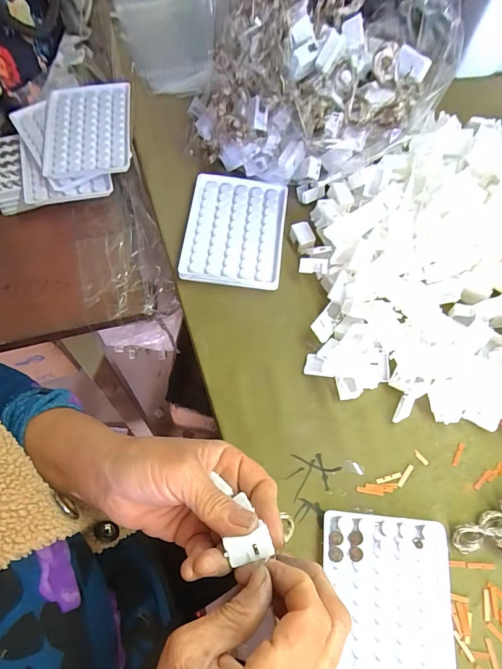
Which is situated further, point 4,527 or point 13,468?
point 13,468

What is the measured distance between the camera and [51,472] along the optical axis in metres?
0.253

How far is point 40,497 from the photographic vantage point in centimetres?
22.1

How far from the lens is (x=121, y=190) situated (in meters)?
0.498

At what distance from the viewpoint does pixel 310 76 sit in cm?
40.0

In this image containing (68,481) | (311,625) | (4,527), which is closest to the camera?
(311,625)

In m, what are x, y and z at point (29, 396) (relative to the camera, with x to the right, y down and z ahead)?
(-0.174, 0.054, 0.289)

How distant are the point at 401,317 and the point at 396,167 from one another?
150mm

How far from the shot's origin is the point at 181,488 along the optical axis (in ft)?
0.677

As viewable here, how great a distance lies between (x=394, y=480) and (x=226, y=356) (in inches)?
6.95

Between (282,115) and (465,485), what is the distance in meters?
0.361

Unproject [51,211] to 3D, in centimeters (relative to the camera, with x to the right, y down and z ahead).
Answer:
(-23.3, -12.8, 48.5)

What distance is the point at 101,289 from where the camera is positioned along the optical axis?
0.427 metres

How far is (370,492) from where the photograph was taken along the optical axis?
288mm

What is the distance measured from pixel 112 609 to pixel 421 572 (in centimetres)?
25.8

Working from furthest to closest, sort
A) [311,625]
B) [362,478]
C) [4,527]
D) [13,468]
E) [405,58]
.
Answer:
[405,58] → [362,478] → [13,468] → [4,527] → [311,625]

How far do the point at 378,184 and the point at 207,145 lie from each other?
0.181 m

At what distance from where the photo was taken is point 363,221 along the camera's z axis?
384 mm

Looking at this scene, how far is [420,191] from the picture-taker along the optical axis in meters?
0.392

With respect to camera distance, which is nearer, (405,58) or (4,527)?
(4,527)

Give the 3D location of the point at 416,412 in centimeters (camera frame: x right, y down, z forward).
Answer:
(14.1, 7.3, 32.3)

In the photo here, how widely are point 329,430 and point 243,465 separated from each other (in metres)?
0.103

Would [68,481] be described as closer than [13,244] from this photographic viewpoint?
Yes
